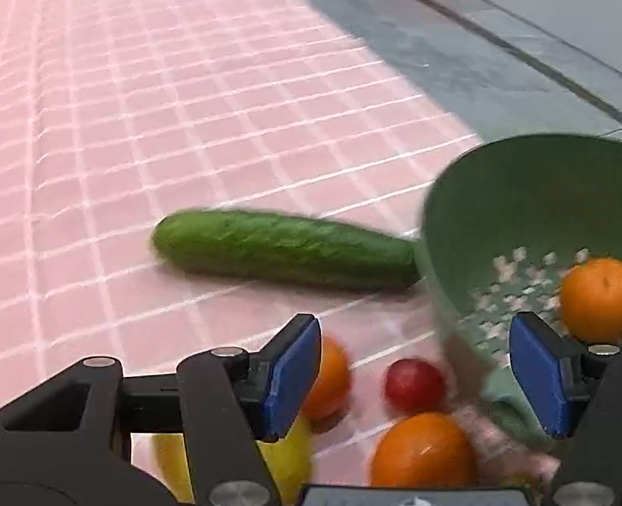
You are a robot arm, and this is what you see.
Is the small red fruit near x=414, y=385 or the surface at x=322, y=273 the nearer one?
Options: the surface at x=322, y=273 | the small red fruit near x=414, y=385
the small red fruit near x=414, y=385
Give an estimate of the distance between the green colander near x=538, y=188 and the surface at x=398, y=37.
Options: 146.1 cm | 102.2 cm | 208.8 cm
146.1 cm
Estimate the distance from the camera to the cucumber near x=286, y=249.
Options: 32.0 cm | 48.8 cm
32.0 cm
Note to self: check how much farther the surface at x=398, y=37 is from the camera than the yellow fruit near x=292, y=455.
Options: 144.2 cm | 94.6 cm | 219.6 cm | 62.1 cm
144.2 cm
